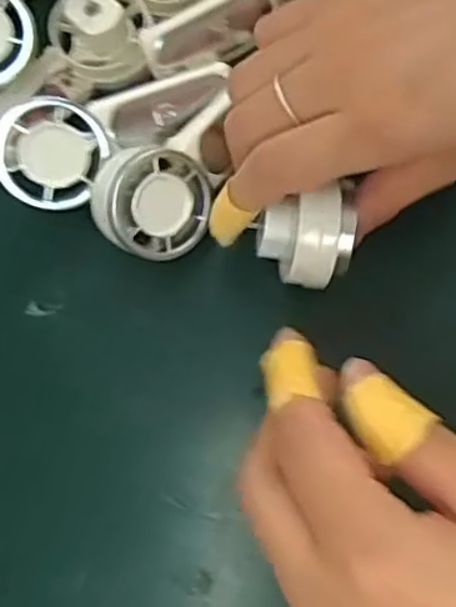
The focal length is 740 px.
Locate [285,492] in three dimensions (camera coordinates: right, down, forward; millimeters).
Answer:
(15, 48, 185)

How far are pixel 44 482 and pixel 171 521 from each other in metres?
0.048

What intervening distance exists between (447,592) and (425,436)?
4.3 cm

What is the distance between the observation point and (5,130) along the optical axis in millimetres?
266

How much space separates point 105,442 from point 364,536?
13.4cm

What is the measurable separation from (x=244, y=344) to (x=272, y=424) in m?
0.098

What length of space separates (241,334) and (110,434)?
0.207 feet

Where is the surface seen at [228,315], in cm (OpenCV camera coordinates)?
(0.1, 0.5, 30.0)

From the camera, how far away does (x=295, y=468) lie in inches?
7.34

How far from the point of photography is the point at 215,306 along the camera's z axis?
0.303 meters

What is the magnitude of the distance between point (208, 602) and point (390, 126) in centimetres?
16.9

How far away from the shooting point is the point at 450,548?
16.6 cm

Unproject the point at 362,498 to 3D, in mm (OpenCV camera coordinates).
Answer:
(33, 47, 175)

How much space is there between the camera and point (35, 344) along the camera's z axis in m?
0.290

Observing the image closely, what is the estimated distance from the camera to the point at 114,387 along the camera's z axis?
0.942 ft

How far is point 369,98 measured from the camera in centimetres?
22.2

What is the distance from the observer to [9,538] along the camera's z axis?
10.40 inches

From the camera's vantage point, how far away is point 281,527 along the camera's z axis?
0.183 metres
